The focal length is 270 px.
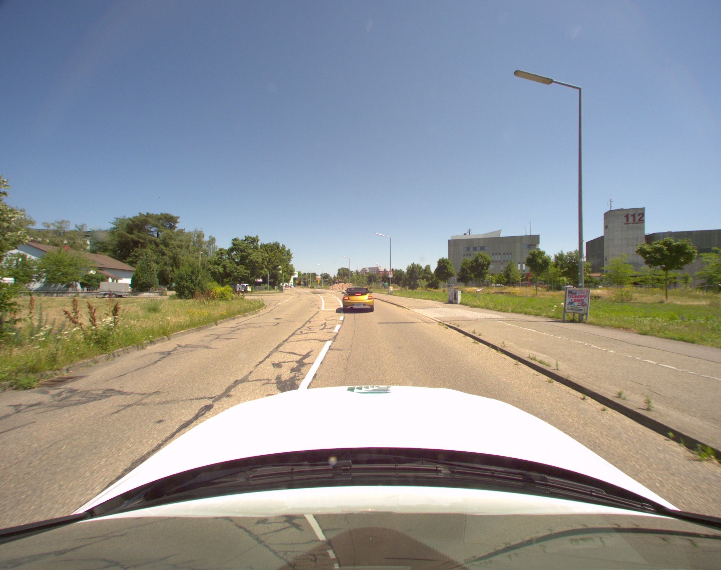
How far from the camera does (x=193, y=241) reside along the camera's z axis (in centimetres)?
7546

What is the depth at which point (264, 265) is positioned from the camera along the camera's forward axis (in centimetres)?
4870

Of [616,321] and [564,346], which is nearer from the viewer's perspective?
[564,346]

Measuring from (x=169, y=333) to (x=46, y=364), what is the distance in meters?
3.44

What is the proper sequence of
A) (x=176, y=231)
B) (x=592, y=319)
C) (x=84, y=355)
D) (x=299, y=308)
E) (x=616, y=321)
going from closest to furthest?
(x=84, y=355)
(x=616, y=321)
(x=592, y=319)
(x=299, y=308)
(x=176, y=231)

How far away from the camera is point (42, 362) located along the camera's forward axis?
16.5 ft

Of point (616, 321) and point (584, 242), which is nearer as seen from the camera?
point (616, 321)

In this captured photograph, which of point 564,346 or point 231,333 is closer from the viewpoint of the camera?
point 564,346

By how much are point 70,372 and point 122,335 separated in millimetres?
1701

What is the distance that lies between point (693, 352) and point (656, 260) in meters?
20.8

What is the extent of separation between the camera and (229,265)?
41906 mm

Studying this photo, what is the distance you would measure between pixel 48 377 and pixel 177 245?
69638 millimetres

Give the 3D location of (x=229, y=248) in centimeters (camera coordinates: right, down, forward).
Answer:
(-2219, -561, 4417)

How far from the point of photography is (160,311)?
1256cm

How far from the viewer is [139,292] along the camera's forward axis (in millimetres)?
38956

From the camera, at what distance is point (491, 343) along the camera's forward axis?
6.58 m

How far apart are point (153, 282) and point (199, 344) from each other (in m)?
41.5

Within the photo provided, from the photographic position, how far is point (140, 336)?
24.2ft

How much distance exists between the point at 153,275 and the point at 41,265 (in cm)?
1148

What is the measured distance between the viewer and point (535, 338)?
22.6ft

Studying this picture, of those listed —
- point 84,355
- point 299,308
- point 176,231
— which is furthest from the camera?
point 176,231

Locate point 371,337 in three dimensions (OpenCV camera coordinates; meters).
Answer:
(0.17, 1.59, 7.97)

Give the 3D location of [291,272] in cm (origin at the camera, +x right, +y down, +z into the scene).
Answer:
(-2132, -320, 7750)
